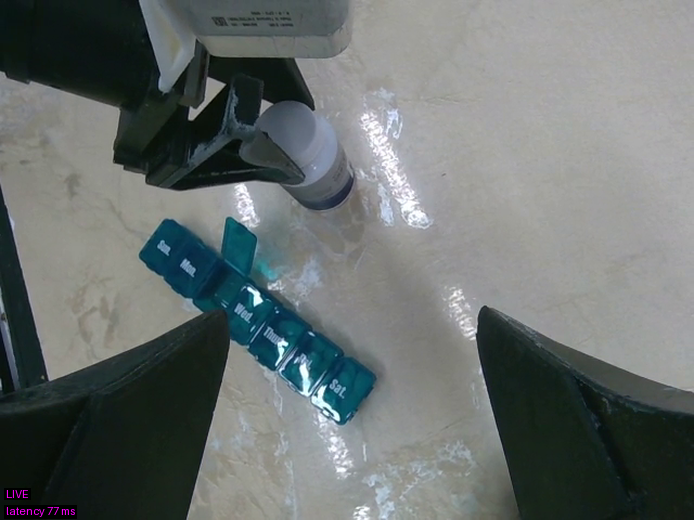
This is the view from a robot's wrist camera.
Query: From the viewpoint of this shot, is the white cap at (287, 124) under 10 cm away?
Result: no
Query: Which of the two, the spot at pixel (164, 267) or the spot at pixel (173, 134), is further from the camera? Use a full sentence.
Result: As for the spot at pixel (164, 267) and the spot at pixel (173, 134), the farther away is the spot at pixel (164, 267).
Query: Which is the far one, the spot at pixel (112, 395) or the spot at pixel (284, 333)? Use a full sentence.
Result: Of the spot at pixel (112, 395) and the spot at pixel (284, 333), the one farther from the camera is the spot at pixel (284, 333).
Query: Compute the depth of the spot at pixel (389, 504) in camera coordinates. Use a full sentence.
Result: In this image, the depth of the spot at pixel (389, 504) is roughly 29 cm.
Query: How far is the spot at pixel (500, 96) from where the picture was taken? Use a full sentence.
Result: Measured from the camera, the spot at pixel (500, 96) is 32 cm away.
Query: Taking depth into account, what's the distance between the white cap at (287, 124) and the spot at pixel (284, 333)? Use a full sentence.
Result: Going straight from the white cap at (287, 124) to the spot at pixel (284, 333) covers 14 cm.
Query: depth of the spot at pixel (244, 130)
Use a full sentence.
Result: The scene depth at the spot at pixel (244, 130) is 15 cm.
